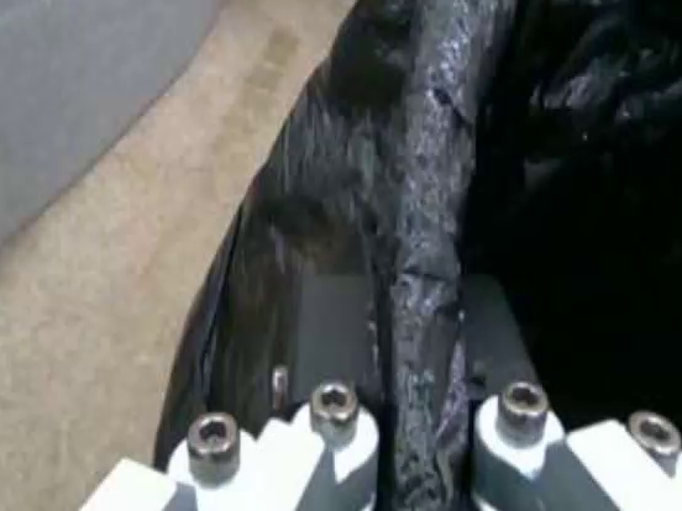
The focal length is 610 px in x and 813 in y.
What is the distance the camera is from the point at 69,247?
1.924ft

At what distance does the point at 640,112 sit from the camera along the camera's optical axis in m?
0.174

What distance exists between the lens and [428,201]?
0.108 m

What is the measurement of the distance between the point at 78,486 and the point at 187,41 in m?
0.469

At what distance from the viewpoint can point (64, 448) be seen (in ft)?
1.543

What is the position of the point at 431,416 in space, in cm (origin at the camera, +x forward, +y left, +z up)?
(9.3, -1.4, -1.9)

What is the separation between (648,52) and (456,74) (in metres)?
0.083

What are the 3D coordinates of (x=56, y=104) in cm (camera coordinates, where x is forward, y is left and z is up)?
(56.6, 26.8, 10.7)

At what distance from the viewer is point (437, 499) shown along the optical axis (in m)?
0.089

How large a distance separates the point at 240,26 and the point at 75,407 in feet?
1.789

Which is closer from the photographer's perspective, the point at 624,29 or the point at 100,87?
the point at 624,29

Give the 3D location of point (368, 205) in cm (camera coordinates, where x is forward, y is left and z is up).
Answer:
(12.1, -0.6, 0.8)

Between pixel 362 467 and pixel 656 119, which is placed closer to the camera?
pixel 362 467

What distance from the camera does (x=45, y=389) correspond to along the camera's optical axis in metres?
0.495

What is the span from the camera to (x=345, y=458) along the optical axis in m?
0.089

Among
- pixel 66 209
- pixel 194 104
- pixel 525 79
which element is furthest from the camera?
pixel 194 104

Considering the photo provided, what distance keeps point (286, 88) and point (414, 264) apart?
2.493 ft

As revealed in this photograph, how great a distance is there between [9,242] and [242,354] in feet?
1.728

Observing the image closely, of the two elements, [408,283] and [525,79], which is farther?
[525,79]

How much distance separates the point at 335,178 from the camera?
0.128 metres

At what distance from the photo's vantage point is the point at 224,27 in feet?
2.927

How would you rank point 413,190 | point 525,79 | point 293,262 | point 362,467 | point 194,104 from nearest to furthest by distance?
1. point 362,467
2. point 413,190
3. point 293,262
4. point 525,79
5. point 194,104

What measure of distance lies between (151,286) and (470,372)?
52.4cm
